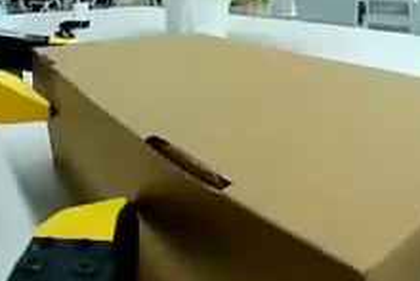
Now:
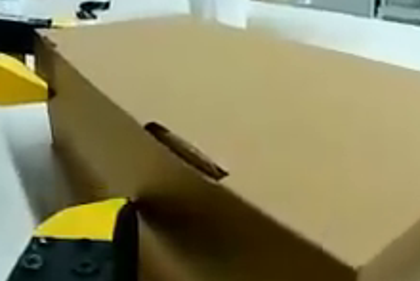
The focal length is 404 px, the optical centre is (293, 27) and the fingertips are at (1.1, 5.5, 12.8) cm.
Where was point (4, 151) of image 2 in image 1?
[4, 173]
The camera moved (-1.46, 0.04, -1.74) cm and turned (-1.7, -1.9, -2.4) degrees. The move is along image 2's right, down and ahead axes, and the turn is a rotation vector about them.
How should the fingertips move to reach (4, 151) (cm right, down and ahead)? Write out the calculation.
In image 1: (4, 173)
Lens distortion: too large to triangulate
Estimated depth ≈ 24.5 cm
Right of the camera ≈ -22.7 cm
Down from the camera ≈ 9.8 cm
Offset = (right, down, depth) − fingertips = (-22.7, 9.8, 24.5) − (1.1, 5.5, 12.8) = (-23.8, 4.3, 11.7) cm
Would closing now pinch that exact spot? no
